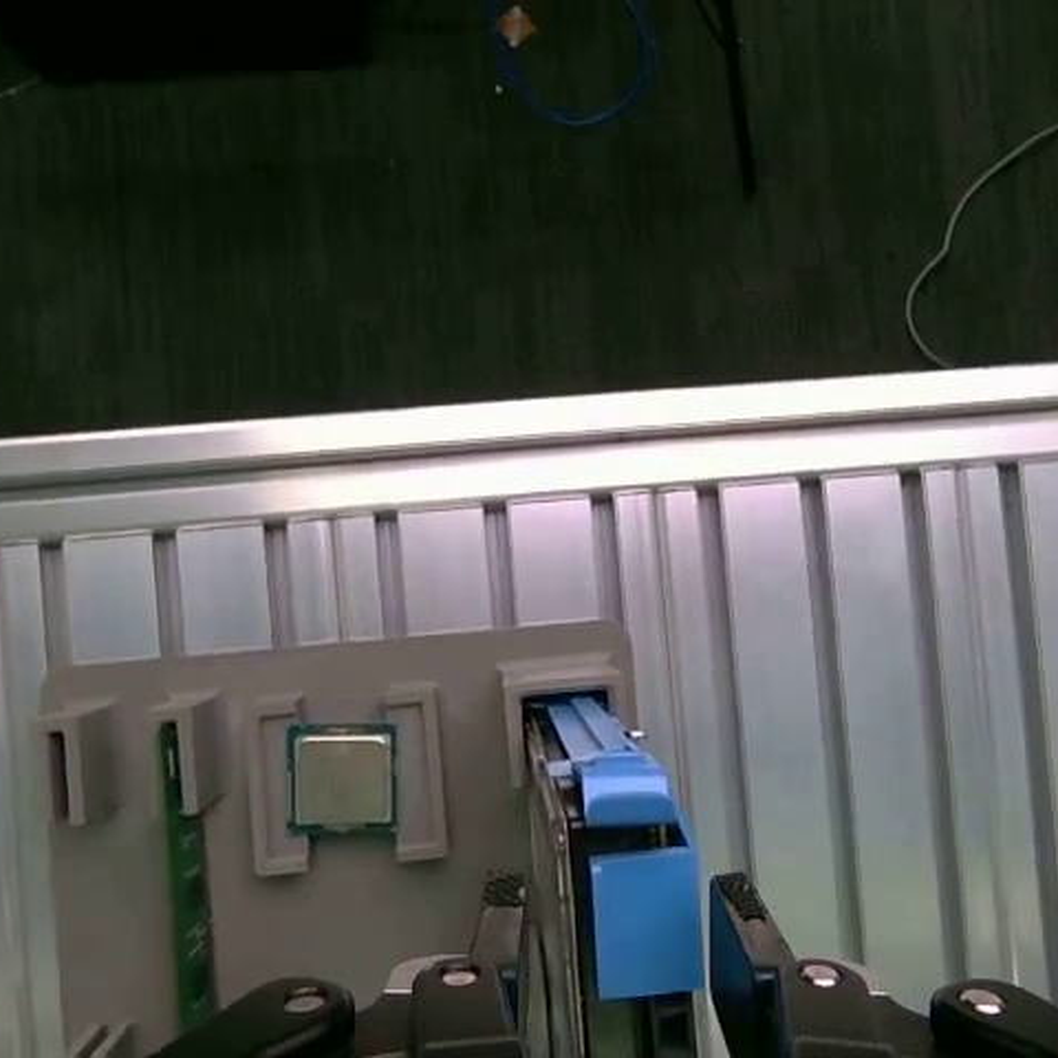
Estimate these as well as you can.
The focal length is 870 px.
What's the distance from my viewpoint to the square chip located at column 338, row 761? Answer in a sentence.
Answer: The camera is 29.4 cm from the square chip located at column 338, row 761.
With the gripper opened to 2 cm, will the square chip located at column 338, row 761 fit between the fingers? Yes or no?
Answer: No
